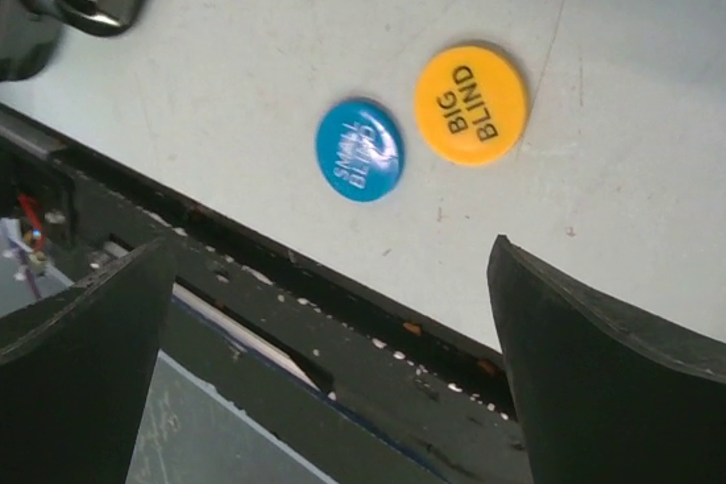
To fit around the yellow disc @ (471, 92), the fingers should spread 0.049m.
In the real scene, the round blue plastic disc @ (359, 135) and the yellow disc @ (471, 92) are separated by 0.062m, point to point.
